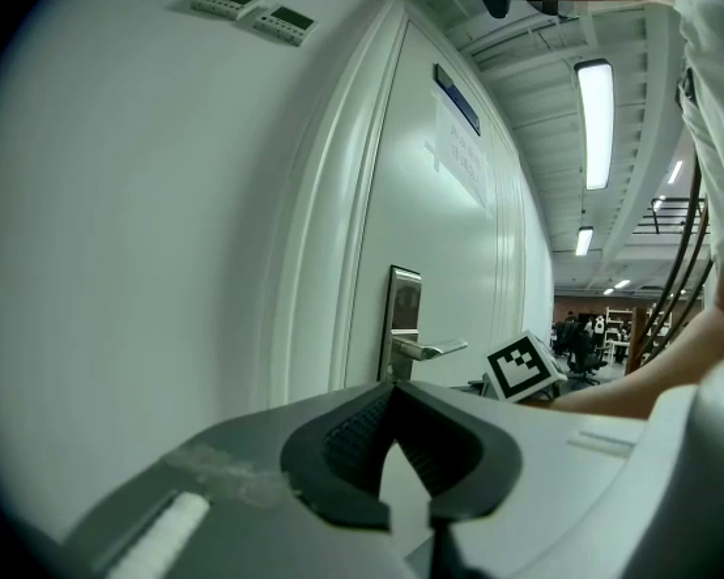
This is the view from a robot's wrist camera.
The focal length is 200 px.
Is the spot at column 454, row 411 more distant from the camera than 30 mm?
yes
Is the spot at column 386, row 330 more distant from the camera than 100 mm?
yes
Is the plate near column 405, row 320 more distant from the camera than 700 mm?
no
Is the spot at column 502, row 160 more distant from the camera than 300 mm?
yes
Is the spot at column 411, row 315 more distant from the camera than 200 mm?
yes
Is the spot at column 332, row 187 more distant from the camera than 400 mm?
no
